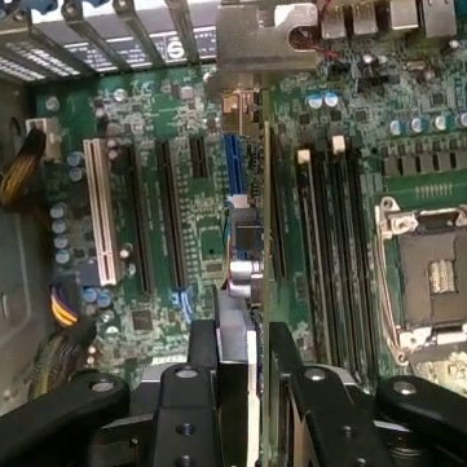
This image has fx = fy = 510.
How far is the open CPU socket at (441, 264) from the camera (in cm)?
29.9
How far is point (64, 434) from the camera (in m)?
0.088
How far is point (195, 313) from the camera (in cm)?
31.0
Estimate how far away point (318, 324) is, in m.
0.304
